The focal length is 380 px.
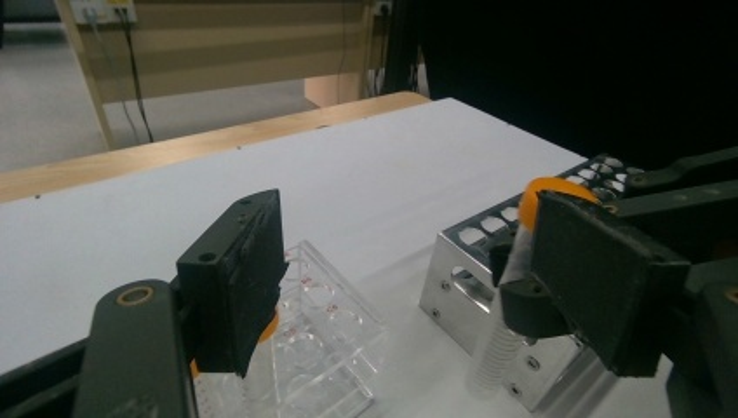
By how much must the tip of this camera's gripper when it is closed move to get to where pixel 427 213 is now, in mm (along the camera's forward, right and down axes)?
(277, 51, -1)

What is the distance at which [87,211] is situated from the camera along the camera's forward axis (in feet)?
1.122

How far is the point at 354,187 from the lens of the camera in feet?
1.360

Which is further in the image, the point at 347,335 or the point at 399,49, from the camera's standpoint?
the point at 399,49

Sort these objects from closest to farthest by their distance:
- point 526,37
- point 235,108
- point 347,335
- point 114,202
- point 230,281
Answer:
point 230,281 → point 347,335 → point 114,202 → point 526,37 → point 235,108

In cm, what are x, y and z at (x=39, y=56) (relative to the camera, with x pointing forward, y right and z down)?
(272.4, -238.4, -110.3)

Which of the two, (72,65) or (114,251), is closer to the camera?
(114,251)

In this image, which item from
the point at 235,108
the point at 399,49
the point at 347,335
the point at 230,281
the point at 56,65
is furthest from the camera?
the point at 56,65

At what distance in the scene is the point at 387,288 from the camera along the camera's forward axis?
0.991ft

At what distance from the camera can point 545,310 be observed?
11.8 cm

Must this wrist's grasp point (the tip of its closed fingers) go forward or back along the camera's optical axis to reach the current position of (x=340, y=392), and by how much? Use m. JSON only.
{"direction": "forward", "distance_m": 0.084}

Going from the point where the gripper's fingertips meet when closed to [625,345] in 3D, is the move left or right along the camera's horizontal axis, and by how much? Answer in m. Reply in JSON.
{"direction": "right", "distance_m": 0.036}

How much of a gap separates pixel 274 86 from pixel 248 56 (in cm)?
102.9

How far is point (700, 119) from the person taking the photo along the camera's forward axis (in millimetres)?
852

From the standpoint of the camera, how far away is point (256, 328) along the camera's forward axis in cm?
8.3

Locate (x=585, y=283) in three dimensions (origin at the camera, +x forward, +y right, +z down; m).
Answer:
(0.078, 0.045, 0.015)

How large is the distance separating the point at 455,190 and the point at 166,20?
4.439 ft

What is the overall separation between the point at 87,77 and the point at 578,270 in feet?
5.337

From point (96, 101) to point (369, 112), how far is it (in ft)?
3.972

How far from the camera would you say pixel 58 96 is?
2.192m

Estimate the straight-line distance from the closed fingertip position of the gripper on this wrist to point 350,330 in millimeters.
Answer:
93

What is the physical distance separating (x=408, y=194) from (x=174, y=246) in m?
0.233

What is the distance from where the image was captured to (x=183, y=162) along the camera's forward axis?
42.3 cm

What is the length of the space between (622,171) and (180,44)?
1487mm

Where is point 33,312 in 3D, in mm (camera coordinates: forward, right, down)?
(254, -226, 71)

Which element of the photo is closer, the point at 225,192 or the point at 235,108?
the point at 225,192

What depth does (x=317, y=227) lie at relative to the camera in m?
0.354
